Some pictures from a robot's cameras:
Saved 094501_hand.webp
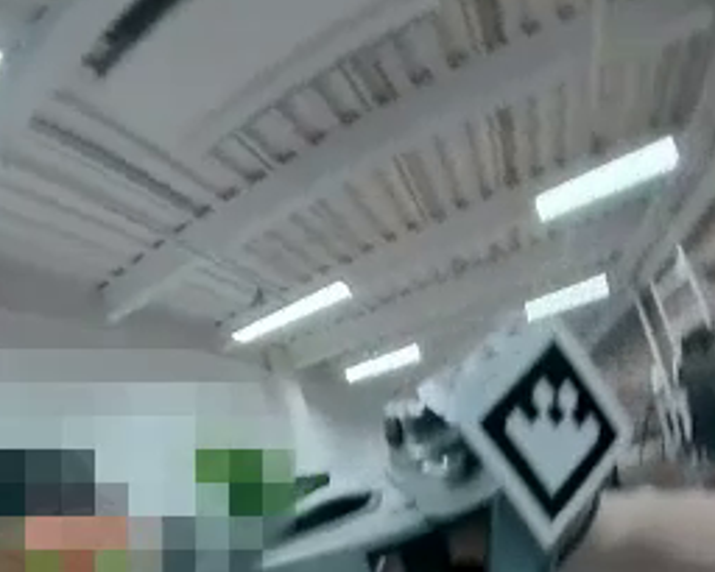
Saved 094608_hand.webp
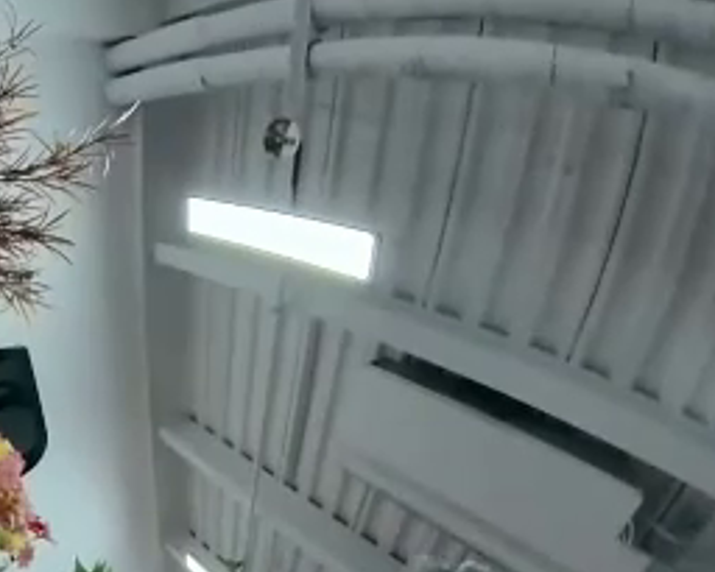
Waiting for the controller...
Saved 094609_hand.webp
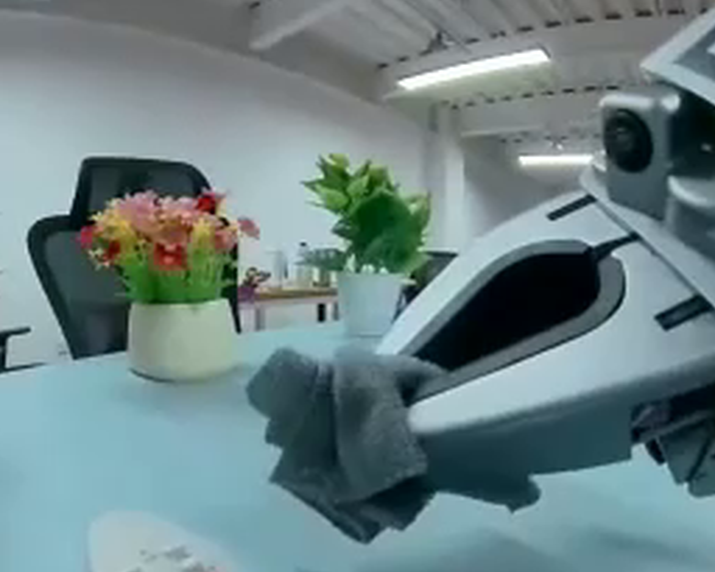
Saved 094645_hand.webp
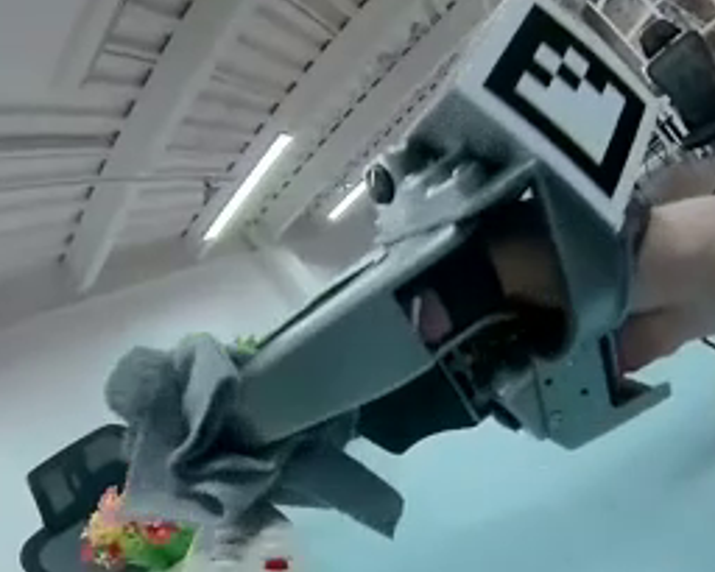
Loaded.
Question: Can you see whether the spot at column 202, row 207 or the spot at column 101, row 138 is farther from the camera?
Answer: The spot at column 202, row 207

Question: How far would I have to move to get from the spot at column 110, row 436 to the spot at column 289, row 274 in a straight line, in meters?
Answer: 4.49 metres

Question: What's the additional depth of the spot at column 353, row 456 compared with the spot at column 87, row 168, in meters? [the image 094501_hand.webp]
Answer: 3.20 metres

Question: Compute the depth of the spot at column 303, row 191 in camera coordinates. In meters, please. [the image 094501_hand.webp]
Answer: 3.03 metres

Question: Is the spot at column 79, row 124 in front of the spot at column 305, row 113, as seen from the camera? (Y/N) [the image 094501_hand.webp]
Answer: Y

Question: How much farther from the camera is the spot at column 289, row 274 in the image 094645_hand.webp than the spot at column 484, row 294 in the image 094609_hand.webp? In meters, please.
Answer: 5.21 metres

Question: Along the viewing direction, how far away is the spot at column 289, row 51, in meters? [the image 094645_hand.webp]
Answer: 3.63 metres

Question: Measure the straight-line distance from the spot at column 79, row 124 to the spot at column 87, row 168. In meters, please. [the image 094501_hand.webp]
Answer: 0.35 metres

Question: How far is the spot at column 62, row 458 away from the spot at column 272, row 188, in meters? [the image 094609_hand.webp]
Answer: 3.56 metres

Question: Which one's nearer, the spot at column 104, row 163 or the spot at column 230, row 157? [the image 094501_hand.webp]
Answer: The spot at column 104, row 163

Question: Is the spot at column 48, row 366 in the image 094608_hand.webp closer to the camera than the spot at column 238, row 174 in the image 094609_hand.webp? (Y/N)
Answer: Y

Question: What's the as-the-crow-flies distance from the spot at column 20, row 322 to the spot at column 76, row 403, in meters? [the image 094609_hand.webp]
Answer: 2.62 metres

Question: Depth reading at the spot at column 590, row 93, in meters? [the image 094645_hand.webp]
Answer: 0.14 metres

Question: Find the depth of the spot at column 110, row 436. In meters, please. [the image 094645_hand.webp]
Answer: 0.90 metres

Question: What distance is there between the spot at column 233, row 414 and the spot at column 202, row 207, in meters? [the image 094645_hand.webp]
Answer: 4.79 metres

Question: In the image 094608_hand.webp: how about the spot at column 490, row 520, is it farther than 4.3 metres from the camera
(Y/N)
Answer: N

